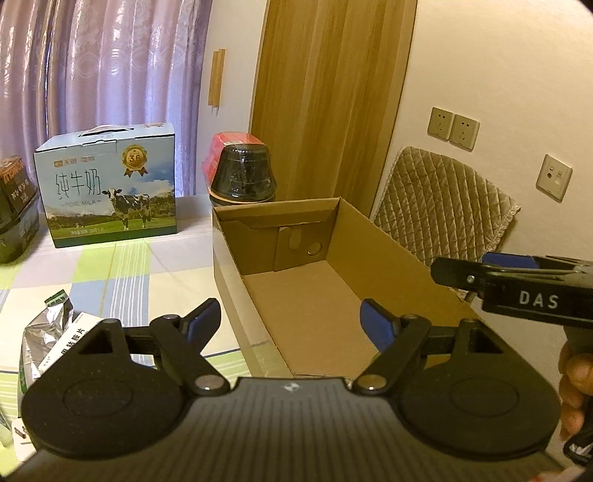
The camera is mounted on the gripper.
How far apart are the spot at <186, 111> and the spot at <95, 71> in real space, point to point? around 55.5 centimeters
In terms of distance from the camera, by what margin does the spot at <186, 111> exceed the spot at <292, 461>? around 119.1 centimeters
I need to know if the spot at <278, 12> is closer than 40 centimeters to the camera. no
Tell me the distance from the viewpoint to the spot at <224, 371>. around 30.3 centimeters
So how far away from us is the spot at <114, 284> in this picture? around 38.0 centimeters
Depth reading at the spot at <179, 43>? around 101.8 centimeters
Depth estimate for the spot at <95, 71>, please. around 91.1 centimeters
